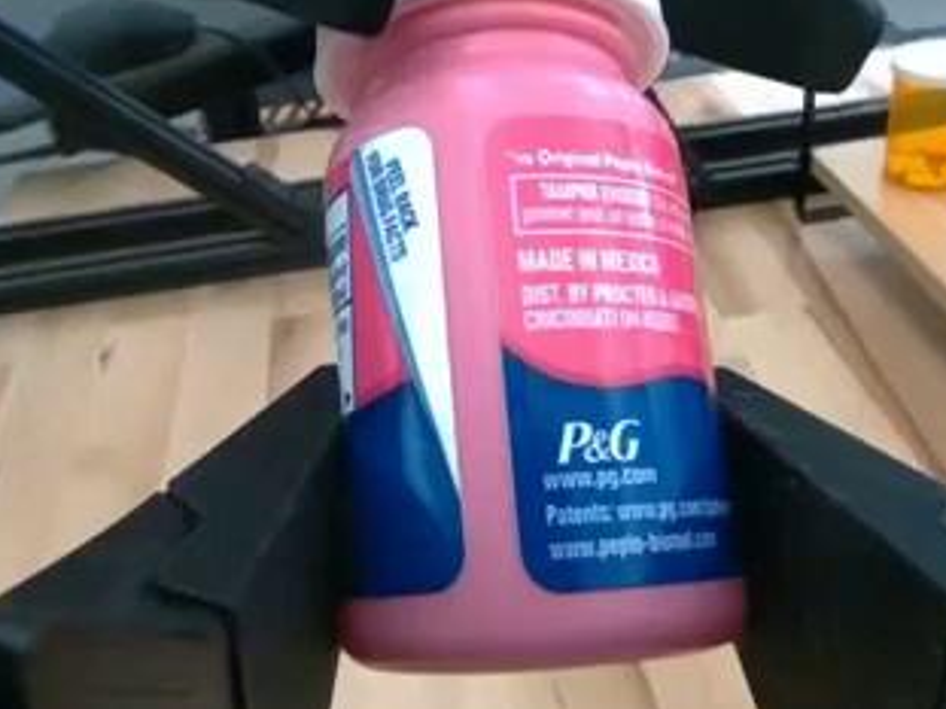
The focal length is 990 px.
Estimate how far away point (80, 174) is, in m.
0.707
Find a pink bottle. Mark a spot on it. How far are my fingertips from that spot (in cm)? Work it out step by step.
Where the fingertips would meet: pixel (538, 402), depth ≈ 10.9 cm
Pink bottle: pixel (542, 537), depth ≈ 7.9 cm
Ahead = object depth - fingertip depth = 7.9 - 10.9 = -3.0 cm
Right of the fingertips ≈ -0.3 cm
Down from the fingertips ≈ 0.6 cm
Distance = √(ahead² + right² + down²) = √((-3.0)² + (-0.3)² + 0.6²) = 3.1 cm
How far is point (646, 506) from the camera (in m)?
0.081
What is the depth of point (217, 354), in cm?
51.7
